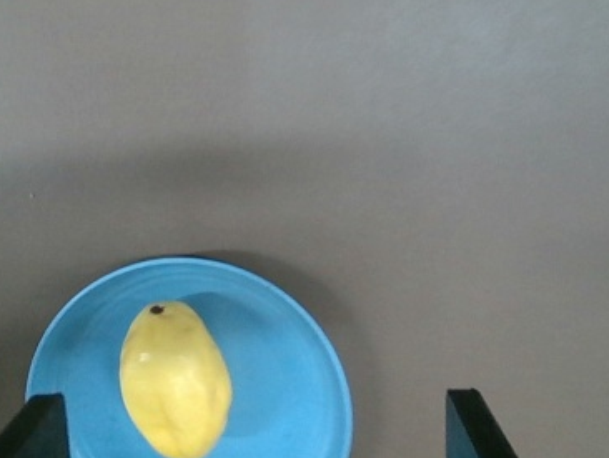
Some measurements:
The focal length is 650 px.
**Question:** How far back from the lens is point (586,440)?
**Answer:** 0.410 metres.

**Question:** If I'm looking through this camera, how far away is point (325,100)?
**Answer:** 0.373 metres.

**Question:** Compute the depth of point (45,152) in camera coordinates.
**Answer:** 0.389 metres.

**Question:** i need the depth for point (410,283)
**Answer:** 0.395 metres.

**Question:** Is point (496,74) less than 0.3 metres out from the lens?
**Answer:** No.

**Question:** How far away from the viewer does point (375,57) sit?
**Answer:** 0.367 metres.

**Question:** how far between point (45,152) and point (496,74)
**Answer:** 0.273 metres.

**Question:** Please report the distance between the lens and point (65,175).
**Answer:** 0.392 metres.

